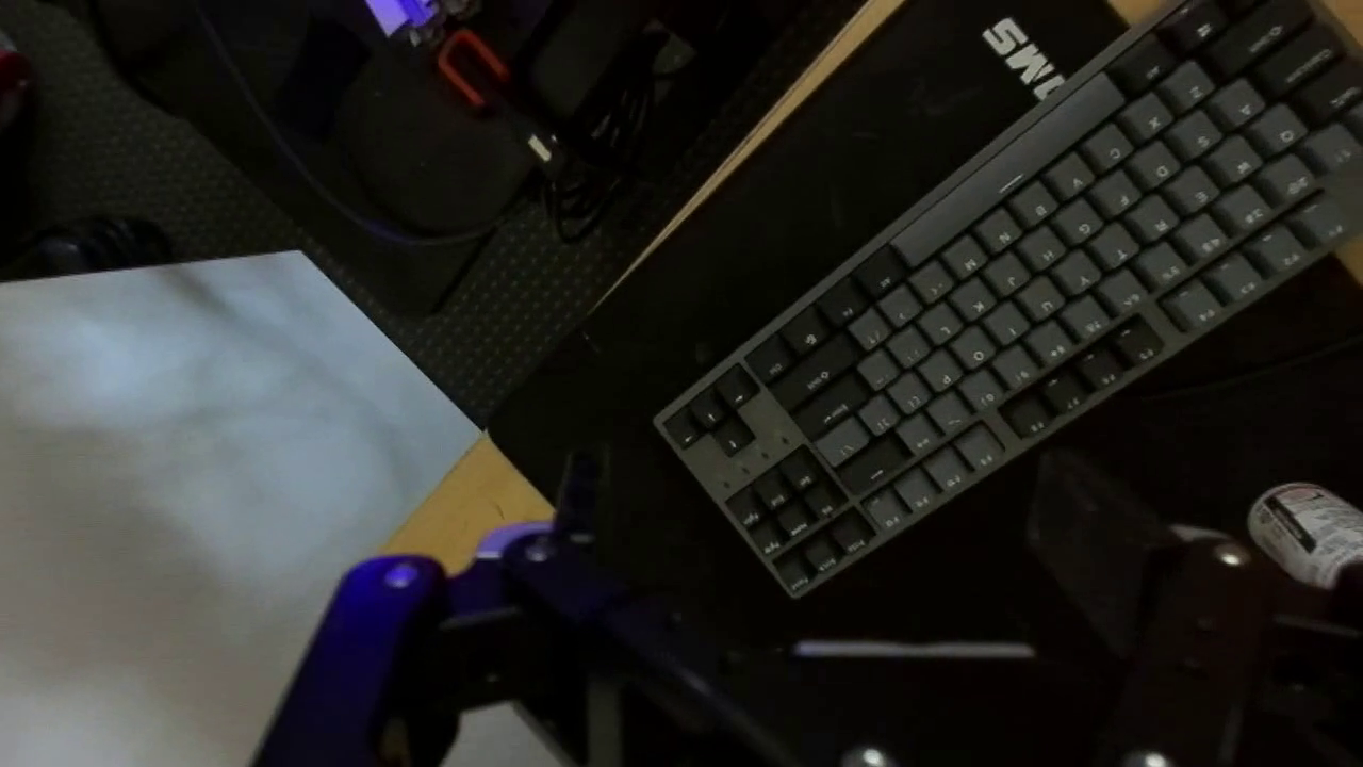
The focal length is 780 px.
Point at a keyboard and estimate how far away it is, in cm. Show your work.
Pixel: (1162, 195)
Opposite edges: (962, 168), (1112, 393)
Span in the image = sqrt((1112 - 962)^2 + (393 - 168)^2) = 270 px
Real span ≈ 13.6 cm
Distance from the camera = focal length * real span / span in the image = 780 * 13.6 / 270 = 39.3 cm
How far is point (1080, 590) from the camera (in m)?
0.14
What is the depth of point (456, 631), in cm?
10.8
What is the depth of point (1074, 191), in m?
0.38
